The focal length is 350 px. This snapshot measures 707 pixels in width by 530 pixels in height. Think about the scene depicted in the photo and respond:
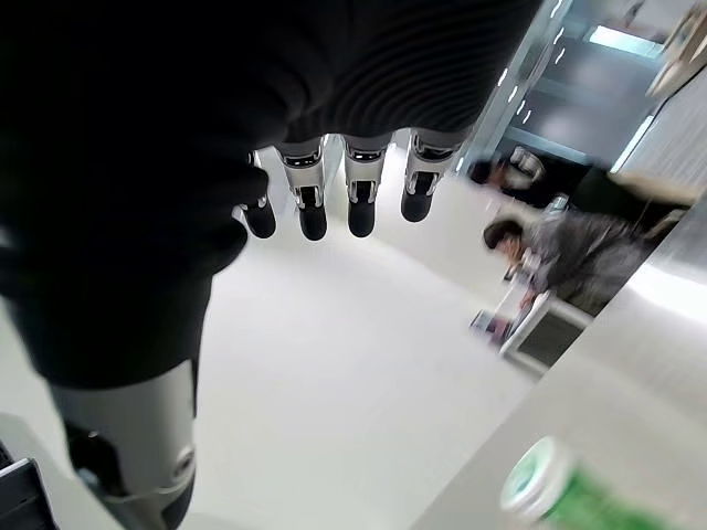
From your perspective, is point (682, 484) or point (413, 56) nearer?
point (413, 56)

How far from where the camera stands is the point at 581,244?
1686mm

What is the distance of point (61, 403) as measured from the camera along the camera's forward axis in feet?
0.208

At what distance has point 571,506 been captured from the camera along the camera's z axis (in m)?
0.258

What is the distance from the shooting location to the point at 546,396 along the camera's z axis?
49.1 centimetres

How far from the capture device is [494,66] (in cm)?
7.2

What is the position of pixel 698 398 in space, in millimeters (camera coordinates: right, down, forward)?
(249, 79, 237)

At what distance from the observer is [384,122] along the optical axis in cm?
8.4

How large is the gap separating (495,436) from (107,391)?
0.668 m

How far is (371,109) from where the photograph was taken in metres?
0.080

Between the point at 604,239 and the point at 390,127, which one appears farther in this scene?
the point at 604,239

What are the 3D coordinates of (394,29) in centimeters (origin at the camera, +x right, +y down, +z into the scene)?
(1.1, -4.5, 6.3)

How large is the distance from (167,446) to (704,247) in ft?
1.843

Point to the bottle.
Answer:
[549,498]

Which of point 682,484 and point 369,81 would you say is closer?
point 369,81

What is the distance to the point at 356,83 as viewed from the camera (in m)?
0.072
